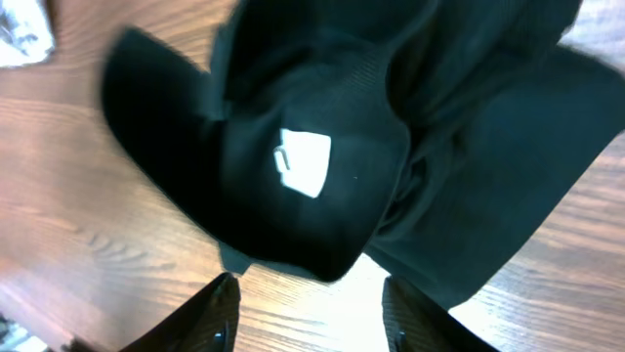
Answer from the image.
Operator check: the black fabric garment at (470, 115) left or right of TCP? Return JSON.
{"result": "right"}

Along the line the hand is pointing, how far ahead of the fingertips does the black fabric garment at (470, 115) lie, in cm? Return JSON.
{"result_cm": 9.6}

